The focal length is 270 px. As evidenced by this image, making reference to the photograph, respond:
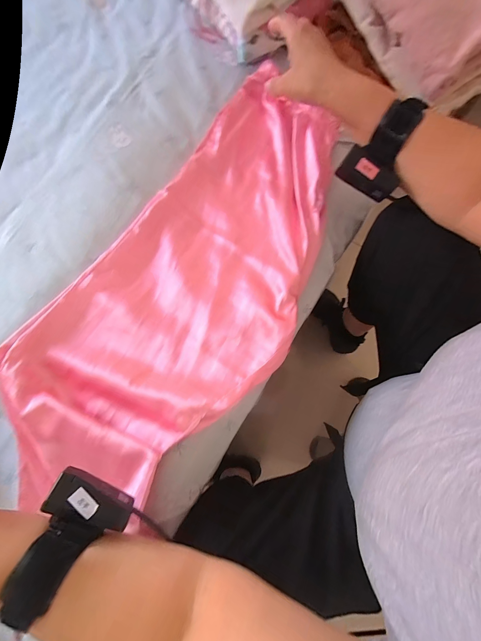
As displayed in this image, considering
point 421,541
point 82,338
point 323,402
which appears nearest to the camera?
point 421,541

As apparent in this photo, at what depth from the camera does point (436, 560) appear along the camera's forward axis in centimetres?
15.6

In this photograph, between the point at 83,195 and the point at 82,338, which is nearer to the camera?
the point at 82,338

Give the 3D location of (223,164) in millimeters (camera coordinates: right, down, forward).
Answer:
(-25, -235, 415)

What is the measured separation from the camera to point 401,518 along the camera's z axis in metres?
0.191

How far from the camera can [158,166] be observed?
414mm

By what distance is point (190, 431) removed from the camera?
12.63 inches

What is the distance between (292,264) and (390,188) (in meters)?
0.141

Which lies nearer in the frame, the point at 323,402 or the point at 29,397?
the point at 29,397

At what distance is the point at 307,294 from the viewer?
1.283 ft

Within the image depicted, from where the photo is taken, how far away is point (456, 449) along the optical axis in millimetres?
198

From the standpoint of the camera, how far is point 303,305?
39.4cm

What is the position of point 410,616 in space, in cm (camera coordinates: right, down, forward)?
(9.9, 17.4, 14.5)

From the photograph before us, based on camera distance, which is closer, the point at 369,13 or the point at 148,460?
the point at 148,460

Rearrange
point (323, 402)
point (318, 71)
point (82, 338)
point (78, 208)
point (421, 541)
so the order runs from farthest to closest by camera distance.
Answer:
point (323, 402)
point (78, 208)
point (82, 338)
point (318, 71)
point (421, 541)

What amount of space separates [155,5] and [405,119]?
0.493 meters

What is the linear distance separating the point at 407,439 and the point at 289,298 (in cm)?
20.5

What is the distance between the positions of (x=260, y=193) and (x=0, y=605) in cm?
48.8

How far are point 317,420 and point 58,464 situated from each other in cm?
61.4

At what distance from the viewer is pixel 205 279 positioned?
37.5 cm

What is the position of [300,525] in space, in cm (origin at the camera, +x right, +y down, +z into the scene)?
(7.8, 26.8, 33.1)

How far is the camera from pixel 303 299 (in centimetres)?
39.2

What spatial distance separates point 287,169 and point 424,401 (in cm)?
35.4
